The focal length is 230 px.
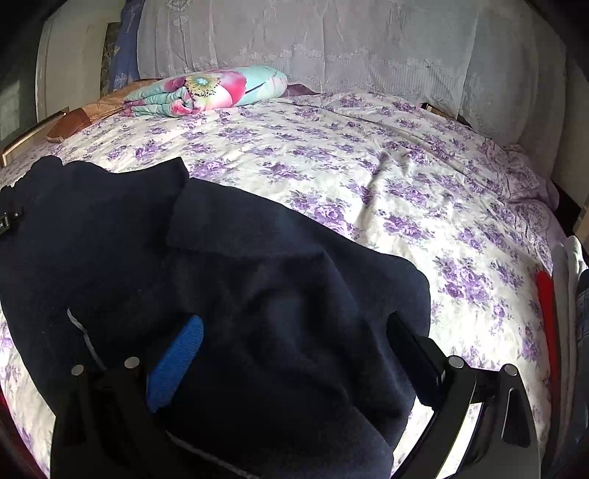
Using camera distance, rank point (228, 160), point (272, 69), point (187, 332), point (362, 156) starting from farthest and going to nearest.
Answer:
1. point (272, 69)
2. point (362, 156)
3. point (228, 160)
4. point (187, 332)

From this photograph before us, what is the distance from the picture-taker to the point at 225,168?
10.22 inches

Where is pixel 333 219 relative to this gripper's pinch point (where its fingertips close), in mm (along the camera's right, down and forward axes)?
(34, -66, 80)

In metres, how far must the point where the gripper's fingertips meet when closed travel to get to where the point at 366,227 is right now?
0.120

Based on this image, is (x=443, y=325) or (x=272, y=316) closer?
(x=272, y=316)

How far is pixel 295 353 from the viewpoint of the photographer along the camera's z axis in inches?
3.79

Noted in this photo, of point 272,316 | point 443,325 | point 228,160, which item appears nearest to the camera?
point 272,316

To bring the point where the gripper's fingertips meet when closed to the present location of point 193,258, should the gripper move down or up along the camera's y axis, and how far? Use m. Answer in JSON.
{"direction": "up", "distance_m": 0.032}

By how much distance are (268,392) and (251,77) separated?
0.735 meters

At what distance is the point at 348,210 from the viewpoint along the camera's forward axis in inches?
8.83

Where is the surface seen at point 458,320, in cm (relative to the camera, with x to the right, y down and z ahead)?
(12.8, 5.5, 13.9)

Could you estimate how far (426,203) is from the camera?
273mm

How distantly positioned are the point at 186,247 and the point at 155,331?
5.3 cm

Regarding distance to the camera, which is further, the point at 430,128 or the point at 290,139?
the point at 430,128

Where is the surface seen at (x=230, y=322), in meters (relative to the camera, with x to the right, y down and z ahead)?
(-0.032, 0.035, 0.104)

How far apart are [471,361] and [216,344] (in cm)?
17.0

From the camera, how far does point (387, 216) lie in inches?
8.97

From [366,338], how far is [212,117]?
21.11 inches

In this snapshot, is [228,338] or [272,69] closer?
[228,338]

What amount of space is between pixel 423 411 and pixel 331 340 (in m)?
0.078

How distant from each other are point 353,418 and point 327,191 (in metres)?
0.216

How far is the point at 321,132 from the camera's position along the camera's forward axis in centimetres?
45.2

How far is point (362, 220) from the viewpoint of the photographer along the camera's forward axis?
8.67 inches

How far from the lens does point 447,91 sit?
16.92 inches

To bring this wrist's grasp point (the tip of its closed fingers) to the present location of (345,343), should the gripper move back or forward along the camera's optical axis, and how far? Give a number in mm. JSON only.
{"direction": "back", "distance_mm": 31}

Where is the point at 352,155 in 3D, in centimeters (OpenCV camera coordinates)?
(9.9, -16.6, 36.1)

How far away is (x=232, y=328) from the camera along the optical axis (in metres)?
0.102
